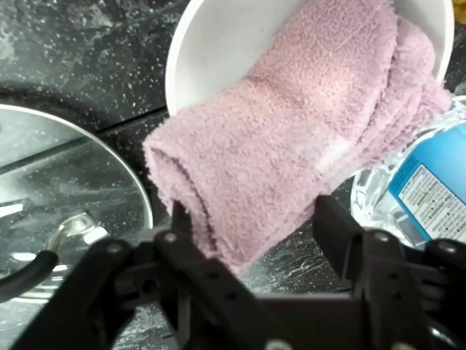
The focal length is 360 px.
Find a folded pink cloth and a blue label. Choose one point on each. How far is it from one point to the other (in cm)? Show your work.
Folded pink cloth: at (261, 141), depth ≈ 16.1 cm
Blue label: at (431, 184), depth ≈ 18.5 cm
Difference in the image plane ≈ 9.5 cm
Depth difference = 18.5 - 16.1 = 2.4 cm
Distance = √(difference in the image plane² + depth difference²) = √(9.5² + 2.4²) = 9.8 cm
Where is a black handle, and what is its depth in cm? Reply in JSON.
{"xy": [3, 288], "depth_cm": 18.5}
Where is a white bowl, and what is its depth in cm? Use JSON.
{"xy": [213, 54], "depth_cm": 17.2}
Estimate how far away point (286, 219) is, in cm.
15.6
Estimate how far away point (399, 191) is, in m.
0.207
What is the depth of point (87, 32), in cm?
18.3
